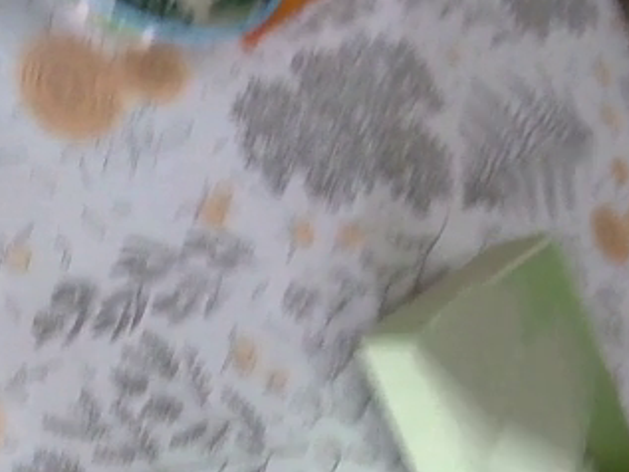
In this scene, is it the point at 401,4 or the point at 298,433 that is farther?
the point at 401,4

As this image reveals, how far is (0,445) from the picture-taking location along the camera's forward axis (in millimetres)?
245

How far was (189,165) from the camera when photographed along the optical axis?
331 millimetres

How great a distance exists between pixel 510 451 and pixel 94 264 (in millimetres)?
187

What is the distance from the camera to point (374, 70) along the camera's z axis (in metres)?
0.428

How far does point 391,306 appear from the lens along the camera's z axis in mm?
379

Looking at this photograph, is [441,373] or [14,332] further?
[441,373]

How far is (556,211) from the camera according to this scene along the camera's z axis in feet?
1.618

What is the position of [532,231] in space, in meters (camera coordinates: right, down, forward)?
(0.127, -0.002, 0.472)

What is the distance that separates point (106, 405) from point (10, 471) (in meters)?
0.041

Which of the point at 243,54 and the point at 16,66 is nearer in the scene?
the point at 16,66

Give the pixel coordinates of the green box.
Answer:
(508,389)

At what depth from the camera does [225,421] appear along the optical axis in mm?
302

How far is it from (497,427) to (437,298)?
6.3 cm

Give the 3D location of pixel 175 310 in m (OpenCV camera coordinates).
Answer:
(-0.056, 0.030, 0.304)

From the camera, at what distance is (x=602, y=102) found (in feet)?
1.875

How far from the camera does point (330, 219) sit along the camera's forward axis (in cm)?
37.3

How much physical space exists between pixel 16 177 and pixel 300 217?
0.437 ft
